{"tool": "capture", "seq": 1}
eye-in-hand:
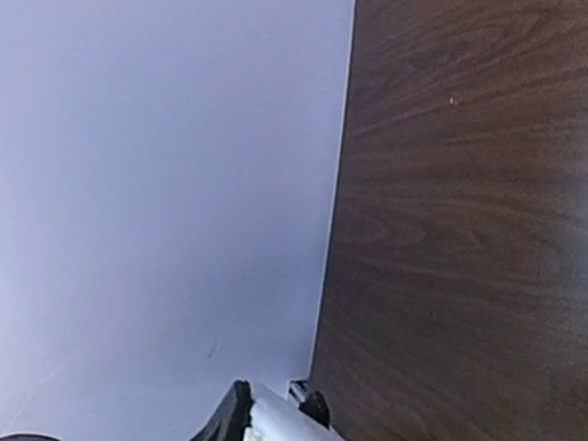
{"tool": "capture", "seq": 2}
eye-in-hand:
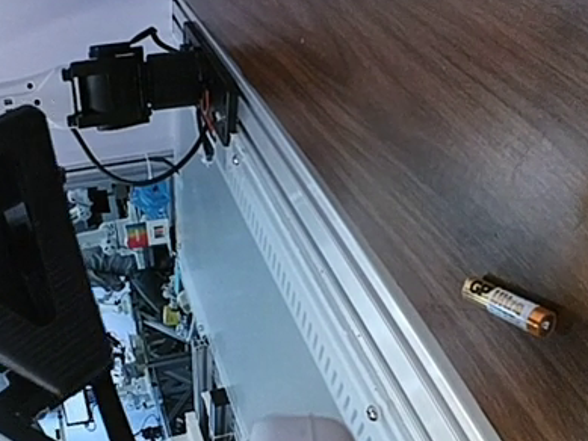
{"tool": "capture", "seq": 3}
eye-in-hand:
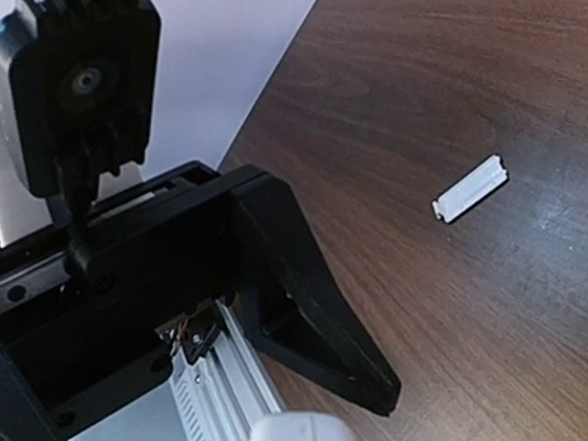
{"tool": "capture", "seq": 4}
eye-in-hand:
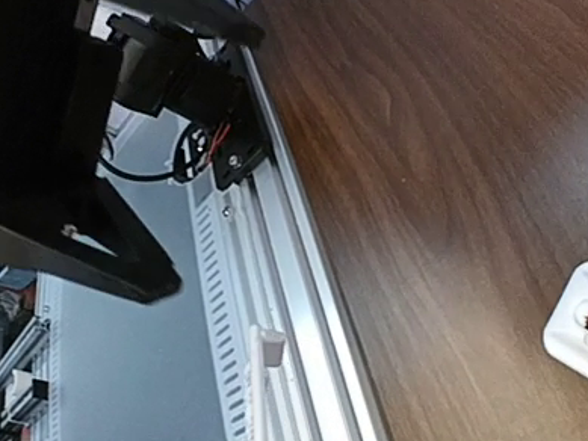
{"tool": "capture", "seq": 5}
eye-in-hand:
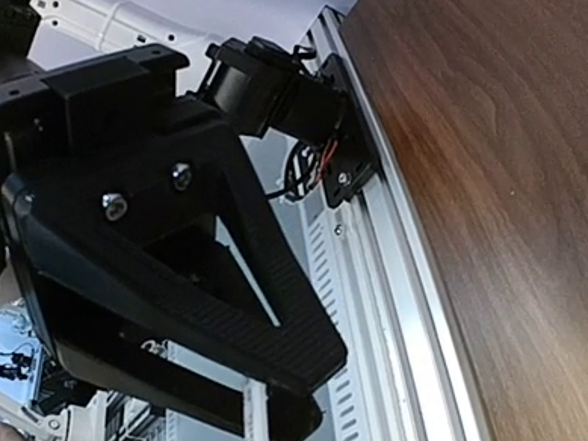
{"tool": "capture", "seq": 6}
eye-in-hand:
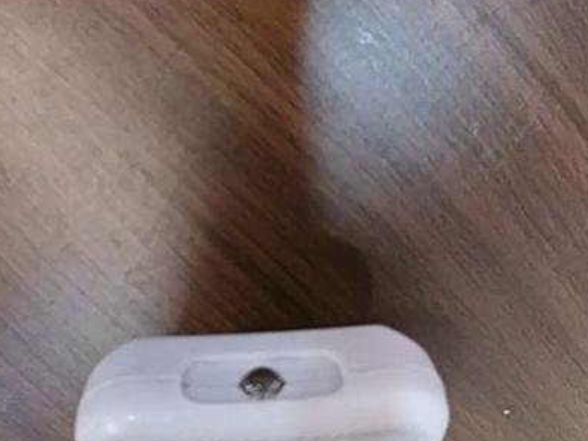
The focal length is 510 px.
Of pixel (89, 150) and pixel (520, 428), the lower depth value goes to pixel (89, 150).
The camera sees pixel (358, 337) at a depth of 6.7 cm.
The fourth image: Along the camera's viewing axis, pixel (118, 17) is 40.8 cm out.
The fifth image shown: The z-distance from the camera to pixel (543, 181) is 28.8 cm.
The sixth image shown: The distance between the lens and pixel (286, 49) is 8.1 cm.
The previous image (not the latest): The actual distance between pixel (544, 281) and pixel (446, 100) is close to 17.9 cm.
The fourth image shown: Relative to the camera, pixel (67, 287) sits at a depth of 71.0 cm.
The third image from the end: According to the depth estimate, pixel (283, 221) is 40.8 cm from the camera.
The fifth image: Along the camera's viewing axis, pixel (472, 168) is 34.7 cm out.
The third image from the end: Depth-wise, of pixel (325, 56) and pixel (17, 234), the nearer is pixel (17, 234).
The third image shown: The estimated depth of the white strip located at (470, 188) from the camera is 35.2 cm.
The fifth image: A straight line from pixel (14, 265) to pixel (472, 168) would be 30.0 cm long.
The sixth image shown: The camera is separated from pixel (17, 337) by 10.2 cm.
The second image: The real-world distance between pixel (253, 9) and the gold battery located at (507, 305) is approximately 31.2 cm.
